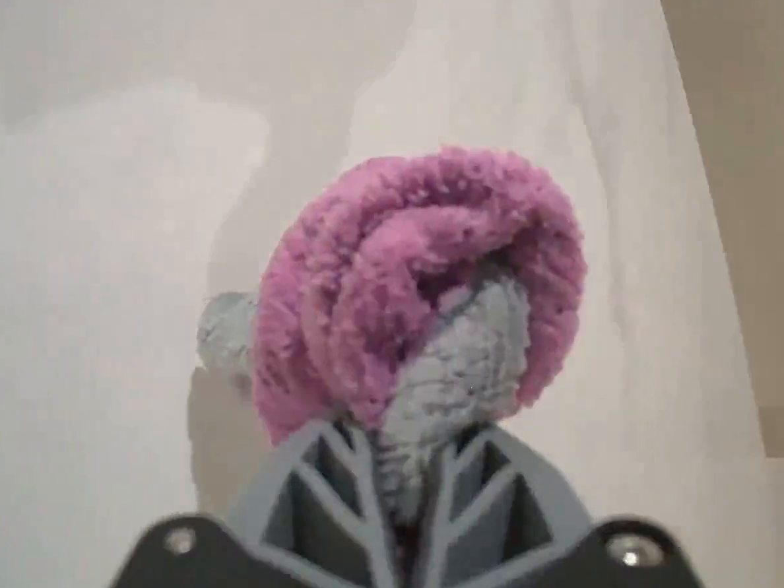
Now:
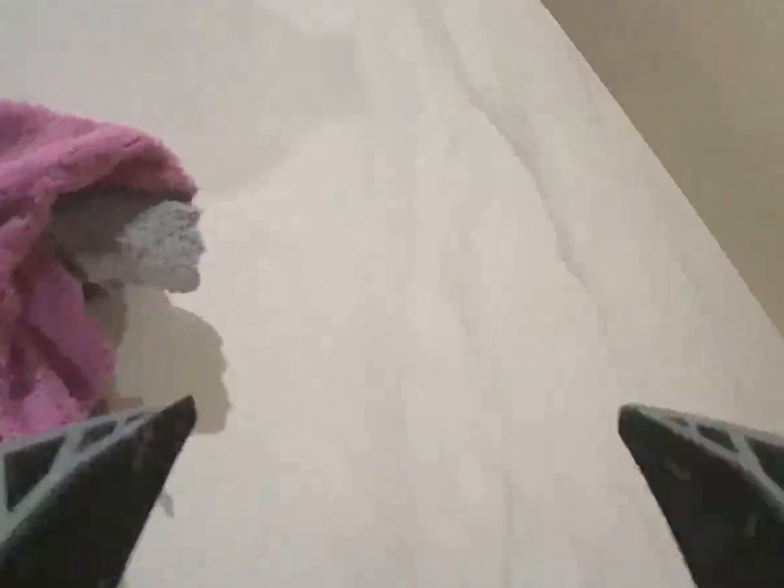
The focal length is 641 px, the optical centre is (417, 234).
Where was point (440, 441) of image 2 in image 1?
hidden
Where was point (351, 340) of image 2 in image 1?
hidden
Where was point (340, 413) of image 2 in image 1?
hidden
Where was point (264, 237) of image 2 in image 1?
hidden
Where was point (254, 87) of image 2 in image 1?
[363, 33]
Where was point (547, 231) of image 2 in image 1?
[604, 265]
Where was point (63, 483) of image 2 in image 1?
on the gripper
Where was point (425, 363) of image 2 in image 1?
hidden
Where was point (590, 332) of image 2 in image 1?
[613, 387]
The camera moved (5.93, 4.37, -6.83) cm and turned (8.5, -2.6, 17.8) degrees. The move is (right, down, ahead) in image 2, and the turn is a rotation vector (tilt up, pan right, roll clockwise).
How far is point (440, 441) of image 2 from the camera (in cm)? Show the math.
In image 1: hidden, so can't triangulate
Depth: about 31.9 cm
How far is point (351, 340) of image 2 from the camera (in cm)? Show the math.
In image 1: hidden, so can't triangulate
Depth: about 30.7 cm
